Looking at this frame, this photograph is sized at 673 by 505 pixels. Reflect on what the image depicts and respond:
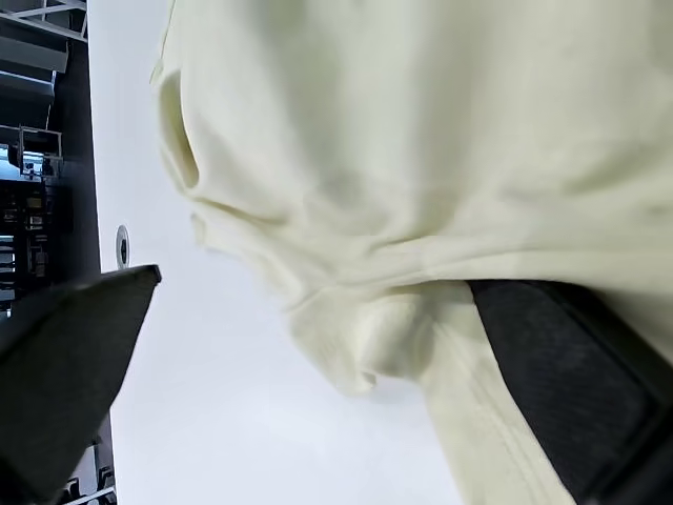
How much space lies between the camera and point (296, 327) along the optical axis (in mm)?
129

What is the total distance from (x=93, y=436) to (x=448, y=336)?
90 millimetres

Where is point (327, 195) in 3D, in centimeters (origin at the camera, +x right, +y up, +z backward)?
(-0.2, 2.3, -10.1)

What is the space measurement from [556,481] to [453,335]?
0.122ft

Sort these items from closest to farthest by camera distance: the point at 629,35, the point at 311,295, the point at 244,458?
the point at 629,35, the point at 311,295, the point at 244,458

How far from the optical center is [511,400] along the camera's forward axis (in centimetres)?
7.7

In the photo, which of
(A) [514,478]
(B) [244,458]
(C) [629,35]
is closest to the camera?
(C) [629,35]

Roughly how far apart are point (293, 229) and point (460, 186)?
0.191ft

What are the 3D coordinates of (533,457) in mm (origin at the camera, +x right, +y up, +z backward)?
(46, -45, -74)

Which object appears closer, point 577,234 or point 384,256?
point 577,234

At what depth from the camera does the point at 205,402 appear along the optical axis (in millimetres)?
248

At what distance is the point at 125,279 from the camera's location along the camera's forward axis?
0.271 ft

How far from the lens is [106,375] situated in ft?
0.24

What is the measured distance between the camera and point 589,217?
0.238 feet

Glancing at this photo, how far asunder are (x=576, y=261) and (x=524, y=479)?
2.40 inches

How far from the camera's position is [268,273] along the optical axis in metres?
0.14

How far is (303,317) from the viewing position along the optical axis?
12.6cm

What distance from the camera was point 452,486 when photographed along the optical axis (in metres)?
0.10

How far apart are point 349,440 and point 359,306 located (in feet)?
0.23

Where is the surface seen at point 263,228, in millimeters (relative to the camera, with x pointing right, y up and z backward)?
(-30, 16, -133)

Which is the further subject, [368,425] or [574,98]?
[368,425]

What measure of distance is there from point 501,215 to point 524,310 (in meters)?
0.02

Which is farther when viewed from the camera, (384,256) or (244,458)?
(244,458)
